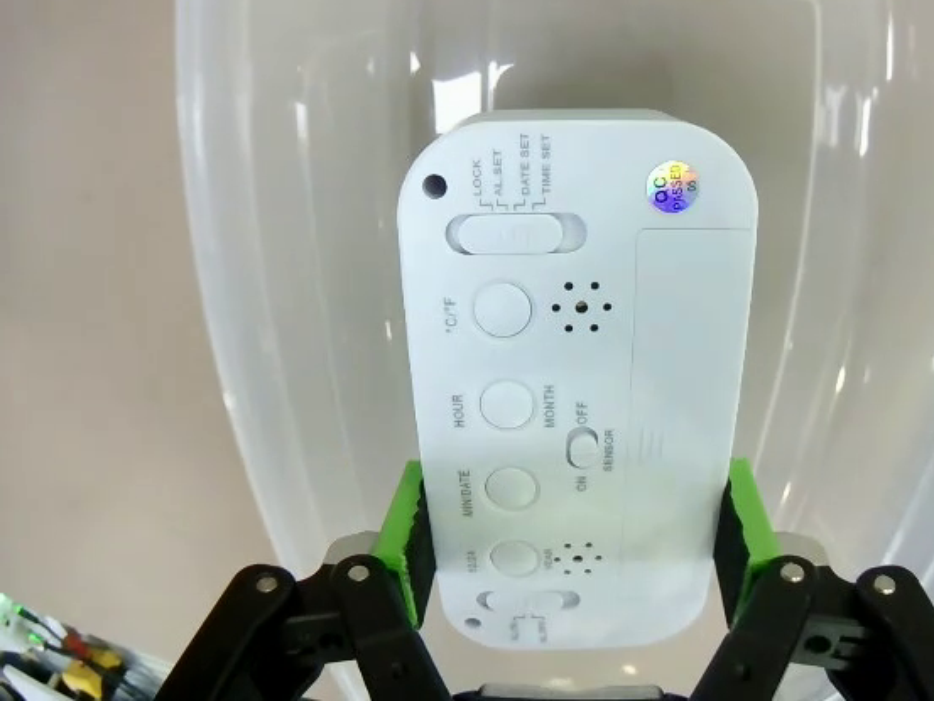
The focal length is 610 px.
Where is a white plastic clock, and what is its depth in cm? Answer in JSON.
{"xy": [580, 244], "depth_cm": 10.4}
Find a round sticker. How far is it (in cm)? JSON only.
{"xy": [673, 181], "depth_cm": 10.0}
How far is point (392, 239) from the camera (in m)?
0.219
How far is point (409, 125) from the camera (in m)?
0.202
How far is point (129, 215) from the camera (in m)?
0.216
